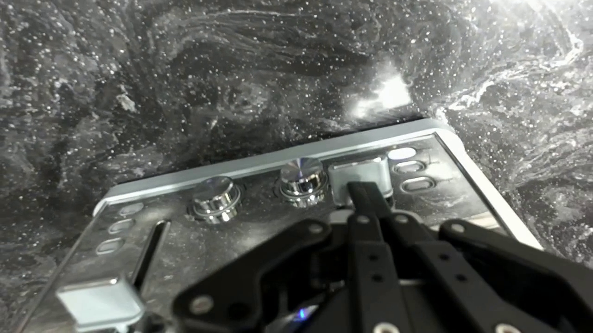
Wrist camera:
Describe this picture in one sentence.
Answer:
A black robot gripper reaches over a shiny metal control panel with knobs, sliders and buttons, which lies on a dark, marbled surface with white speckles.
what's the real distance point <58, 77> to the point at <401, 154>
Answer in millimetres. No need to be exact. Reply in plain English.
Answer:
Approximately 232 mm.
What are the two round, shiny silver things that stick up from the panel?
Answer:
They look like control knobs.
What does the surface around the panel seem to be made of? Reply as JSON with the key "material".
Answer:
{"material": "polished stone or a stone-look material"}
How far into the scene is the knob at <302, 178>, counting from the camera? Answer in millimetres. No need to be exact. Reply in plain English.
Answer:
The knob at <302, 178> sits about 194 mm away.
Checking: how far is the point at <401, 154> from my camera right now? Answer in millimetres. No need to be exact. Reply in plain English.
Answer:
It's about 217 mm away.
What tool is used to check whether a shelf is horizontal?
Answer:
A spirit level
